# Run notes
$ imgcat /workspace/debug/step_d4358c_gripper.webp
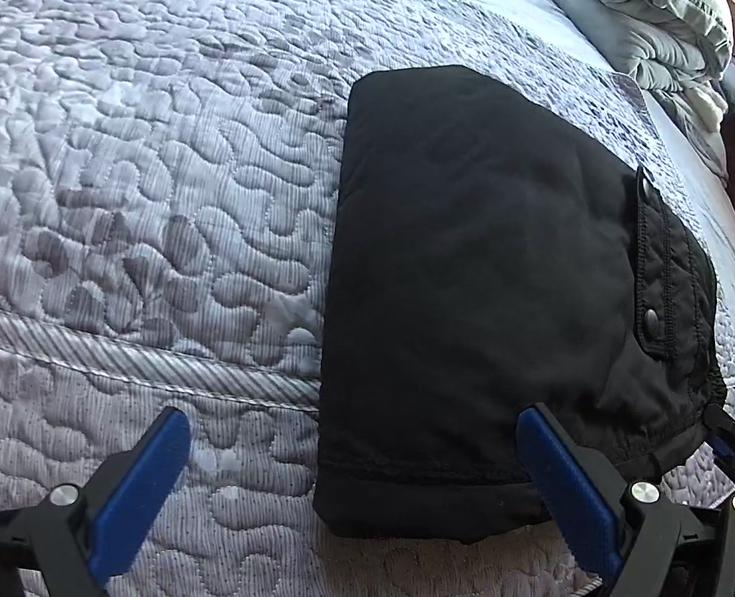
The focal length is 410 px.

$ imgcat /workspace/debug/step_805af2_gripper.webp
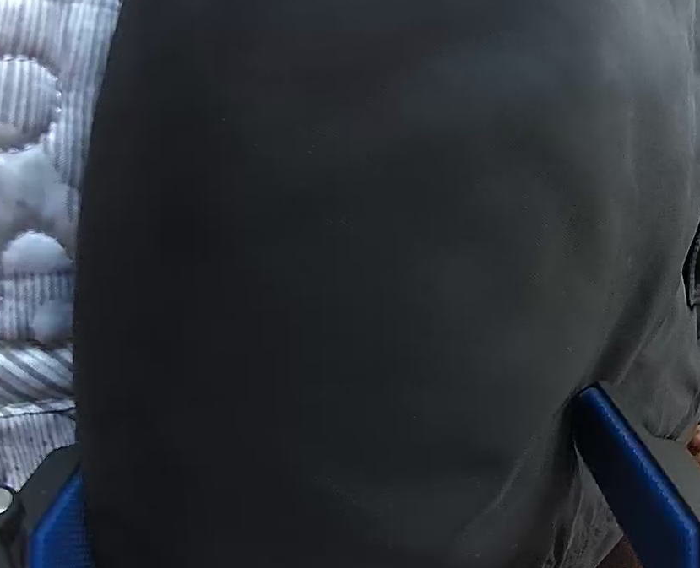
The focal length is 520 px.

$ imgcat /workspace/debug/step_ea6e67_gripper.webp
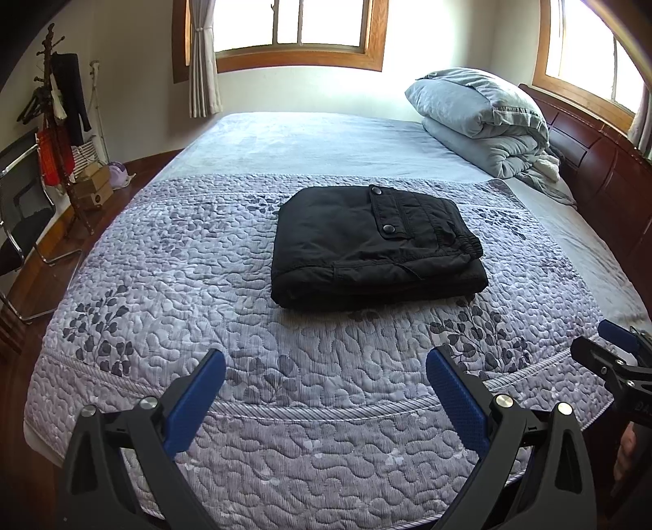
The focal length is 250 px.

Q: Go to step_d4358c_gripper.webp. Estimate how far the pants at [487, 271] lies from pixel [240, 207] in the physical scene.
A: 12.4 cm.
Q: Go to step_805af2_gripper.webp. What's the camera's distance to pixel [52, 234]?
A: 8.8 cm.
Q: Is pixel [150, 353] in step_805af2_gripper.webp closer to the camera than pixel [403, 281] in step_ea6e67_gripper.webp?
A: Yes.
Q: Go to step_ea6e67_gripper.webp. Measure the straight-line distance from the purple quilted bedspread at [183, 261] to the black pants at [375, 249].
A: 32.8 cm.
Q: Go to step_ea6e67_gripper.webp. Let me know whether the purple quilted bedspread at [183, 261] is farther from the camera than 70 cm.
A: No.
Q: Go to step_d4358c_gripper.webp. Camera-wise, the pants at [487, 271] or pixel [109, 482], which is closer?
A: Pixel [109, 482].
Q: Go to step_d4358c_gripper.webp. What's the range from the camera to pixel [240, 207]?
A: 19.7 cm.
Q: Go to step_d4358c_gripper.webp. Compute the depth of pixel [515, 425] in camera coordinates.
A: 13.6 cm.
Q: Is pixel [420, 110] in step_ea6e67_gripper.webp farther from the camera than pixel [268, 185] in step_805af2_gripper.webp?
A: Yes.
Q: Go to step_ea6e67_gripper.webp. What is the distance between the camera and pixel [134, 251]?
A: 40.7 cm.
